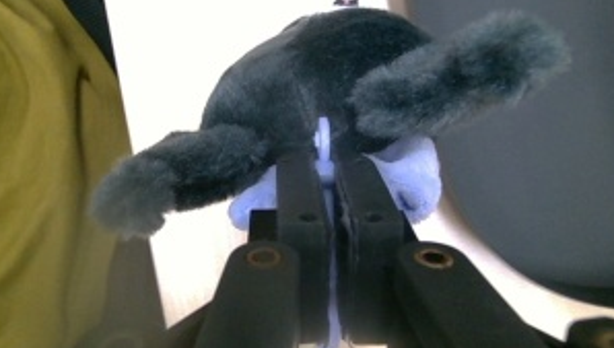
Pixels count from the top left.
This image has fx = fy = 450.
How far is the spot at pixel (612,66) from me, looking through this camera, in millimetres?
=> 219 millimetres
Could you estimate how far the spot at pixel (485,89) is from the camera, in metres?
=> 0.086 metres
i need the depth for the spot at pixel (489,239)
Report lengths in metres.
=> 0.230 metres
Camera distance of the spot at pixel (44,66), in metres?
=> 0.288 metres
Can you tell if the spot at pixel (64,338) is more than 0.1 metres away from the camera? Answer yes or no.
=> yes
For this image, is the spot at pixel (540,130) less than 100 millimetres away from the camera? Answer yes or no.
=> no
